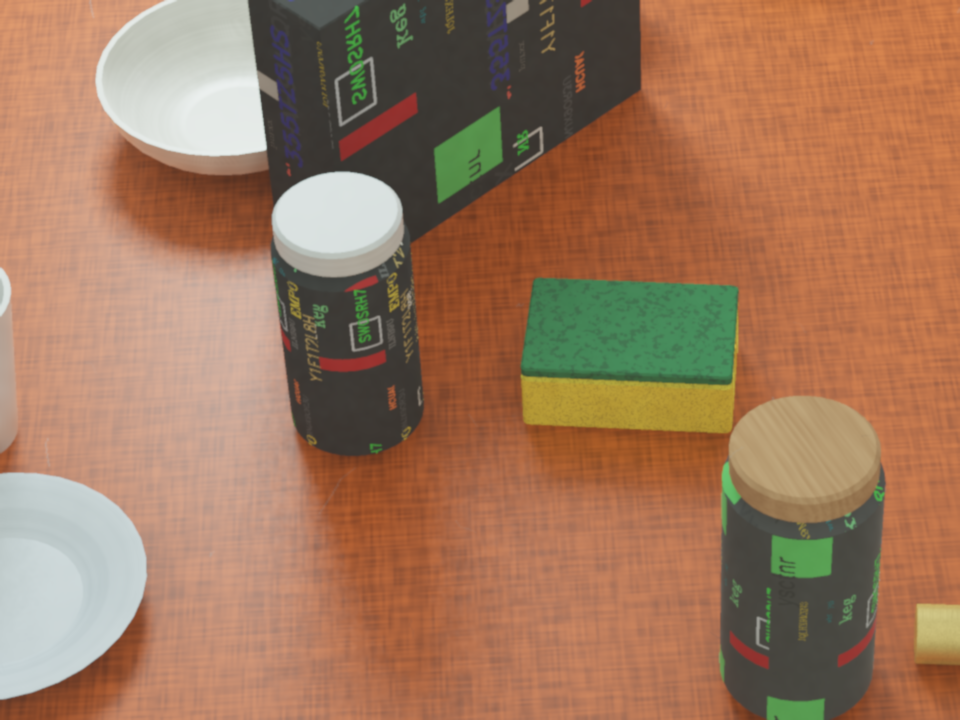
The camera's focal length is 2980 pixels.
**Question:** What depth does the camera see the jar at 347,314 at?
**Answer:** approx. 138 cm

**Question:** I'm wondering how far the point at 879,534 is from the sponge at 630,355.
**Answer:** approx. 22 cm

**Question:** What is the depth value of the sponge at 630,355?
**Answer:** approx. 143 cm

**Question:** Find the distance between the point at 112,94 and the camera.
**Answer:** approx. 161 cm

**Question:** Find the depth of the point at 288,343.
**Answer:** approx. 141 cm

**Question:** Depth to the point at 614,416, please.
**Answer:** approx. 145 cm

